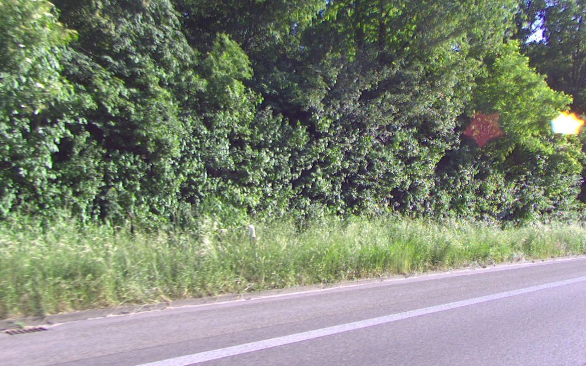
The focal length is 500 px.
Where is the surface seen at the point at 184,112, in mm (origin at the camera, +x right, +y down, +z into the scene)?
(-2985, -1862, 13775)

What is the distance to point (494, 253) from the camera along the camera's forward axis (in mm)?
16640

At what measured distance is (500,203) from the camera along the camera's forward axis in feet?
81.9

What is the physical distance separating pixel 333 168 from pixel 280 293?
25.0 ft

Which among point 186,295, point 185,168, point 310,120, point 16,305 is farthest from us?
point 310,120

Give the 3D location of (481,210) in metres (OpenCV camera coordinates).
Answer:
(8.46, 1.20, 23.24)

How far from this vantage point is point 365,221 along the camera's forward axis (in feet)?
50.2

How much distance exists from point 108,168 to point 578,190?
29.1 metres

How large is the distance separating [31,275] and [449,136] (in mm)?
18761

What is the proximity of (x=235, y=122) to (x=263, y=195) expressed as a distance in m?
2.24

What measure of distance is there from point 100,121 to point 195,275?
15.4 feet

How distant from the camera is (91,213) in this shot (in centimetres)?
1177

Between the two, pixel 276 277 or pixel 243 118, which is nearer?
pixel 276 277

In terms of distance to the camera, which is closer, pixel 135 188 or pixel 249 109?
pixel 135 188

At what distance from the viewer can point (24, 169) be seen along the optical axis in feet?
33.5

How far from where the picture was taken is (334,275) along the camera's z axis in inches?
445

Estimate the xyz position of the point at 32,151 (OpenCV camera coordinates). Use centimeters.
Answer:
(-567, -66, 1071)

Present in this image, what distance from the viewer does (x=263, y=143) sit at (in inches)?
605

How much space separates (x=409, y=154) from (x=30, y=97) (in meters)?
13.9

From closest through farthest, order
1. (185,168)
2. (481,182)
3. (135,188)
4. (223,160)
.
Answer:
1. (135,188)
2. (185,168)
3. (223,160)
4. (481,182)

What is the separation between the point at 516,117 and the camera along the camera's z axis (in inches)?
1029

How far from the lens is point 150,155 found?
12586 millimetres

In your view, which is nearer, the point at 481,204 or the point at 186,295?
the point at 186,295
